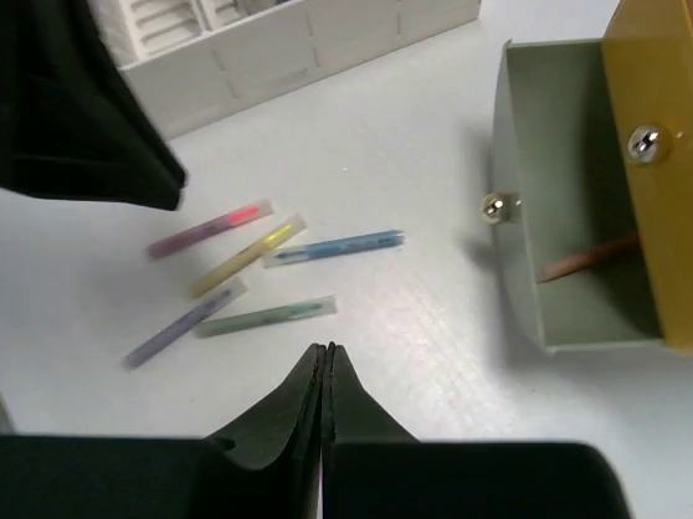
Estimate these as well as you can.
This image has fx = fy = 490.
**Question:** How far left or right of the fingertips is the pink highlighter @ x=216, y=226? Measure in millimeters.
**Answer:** left: 109

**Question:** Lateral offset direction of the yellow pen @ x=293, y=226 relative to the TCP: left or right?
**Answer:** left

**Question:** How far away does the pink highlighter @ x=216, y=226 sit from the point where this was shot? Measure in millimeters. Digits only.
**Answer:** 420

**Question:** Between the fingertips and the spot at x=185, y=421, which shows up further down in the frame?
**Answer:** the spot at x=185, y=421

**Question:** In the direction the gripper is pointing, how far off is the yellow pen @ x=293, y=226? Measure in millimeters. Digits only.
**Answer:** 229

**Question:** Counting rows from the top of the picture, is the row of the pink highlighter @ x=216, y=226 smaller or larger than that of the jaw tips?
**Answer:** smaller

